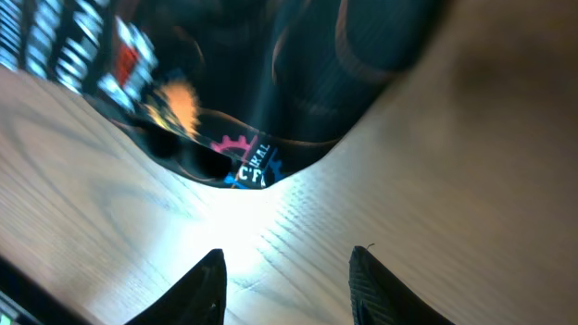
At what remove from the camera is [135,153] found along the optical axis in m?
0.205

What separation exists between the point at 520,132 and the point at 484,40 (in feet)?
0.152

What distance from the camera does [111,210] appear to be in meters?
0.231

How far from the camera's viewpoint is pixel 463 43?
0.438 ft

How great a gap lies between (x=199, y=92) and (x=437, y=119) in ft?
0.390

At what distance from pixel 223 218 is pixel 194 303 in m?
0.139

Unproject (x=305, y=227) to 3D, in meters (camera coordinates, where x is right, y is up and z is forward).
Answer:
(0.010, -0.041, 0.189)

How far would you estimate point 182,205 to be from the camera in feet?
0.688

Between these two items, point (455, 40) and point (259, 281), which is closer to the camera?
point (455, 40)

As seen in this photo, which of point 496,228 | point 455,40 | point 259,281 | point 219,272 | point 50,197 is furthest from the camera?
point 50,197

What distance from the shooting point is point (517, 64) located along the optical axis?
0.131 metres

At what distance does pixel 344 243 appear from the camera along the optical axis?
0.185 m

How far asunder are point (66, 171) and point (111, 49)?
0.124 m

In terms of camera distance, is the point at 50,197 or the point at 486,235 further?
the point at 50,197

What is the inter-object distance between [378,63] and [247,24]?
65 millimetres

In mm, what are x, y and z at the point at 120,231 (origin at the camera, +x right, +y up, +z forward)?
(-134, -55, 236)

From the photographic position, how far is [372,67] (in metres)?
0.139

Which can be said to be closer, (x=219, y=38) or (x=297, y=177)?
(x=219, y=38)

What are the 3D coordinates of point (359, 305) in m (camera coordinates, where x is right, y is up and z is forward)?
(0.019, -0.038, 0.081)

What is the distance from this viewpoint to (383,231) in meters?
0.176

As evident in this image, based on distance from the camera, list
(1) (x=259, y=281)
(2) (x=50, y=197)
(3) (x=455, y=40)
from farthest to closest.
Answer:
1. (2) (x=50, y=197)
2. (1) (x=259, y=281)
3. (3) (x=455, y=40)

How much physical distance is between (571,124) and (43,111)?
31.4cm

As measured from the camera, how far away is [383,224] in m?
0.174
